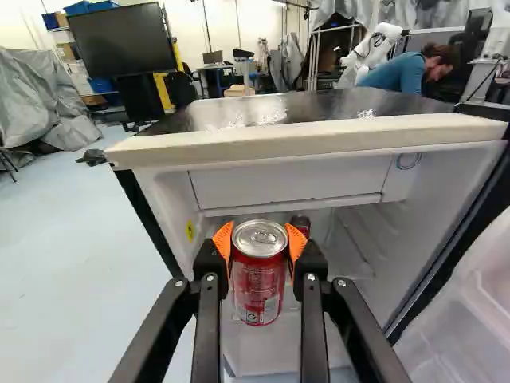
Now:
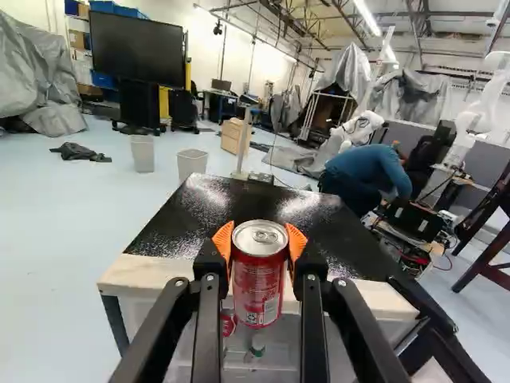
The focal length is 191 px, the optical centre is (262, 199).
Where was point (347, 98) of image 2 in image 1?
[353, 26]
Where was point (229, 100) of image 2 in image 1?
[225, 72]
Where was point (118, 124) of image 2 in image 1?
[128, 124]
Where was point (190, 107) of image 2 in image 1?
[188, 89]
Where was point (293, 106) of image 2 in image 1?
[294, 58]
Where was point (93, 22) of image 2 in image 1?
[74, 28]
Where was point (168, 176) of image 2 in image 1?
hidden
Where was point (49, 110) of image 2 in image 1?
[63, 126]
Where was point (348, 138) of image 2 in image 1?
[364, 63]
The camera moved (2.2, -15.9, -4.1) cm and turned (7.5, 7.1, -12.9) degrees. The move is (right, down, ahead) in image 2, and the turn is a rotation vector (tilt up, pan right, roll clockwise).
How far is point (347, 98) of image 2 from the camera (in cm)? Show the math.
Same point in image 1: (353, 26)
Lens distortion: small
With the camera's turn undone = (353, 26) rotated by (-7.5, -7.1, 12.9) degrees = (347, 92)
Parallax in y = 92 - 98 = -6 px, too small to triangulate
Estimated depth ≈ 451.3 cm
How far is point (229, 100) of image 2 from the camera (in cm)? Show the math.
Same point in image 1: (225, 72)
Lens distortion: small
With the camera's turn undone = (225, 72) rotated by (-7.5, -7.1, 12.9) degrees = (229, 96)
Parallax in y = 96 - 100 = -4 px, too small to triangulate
Estimated depth ≈ 670.1 cm
